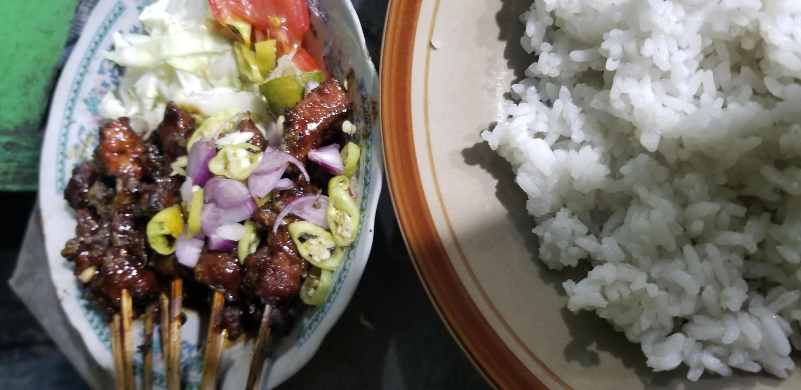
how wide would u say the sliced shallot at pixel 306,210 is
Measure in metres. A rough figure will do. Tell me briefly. About 0.01 m, judging by the image.
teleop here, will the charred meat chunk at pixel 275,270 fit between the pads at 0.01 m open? No
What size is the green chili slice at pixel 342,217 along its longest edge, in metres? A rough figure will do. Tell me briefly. It's about 0.03 m long.
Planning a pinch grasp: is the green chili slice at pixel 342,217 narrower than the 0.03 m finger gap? Yes
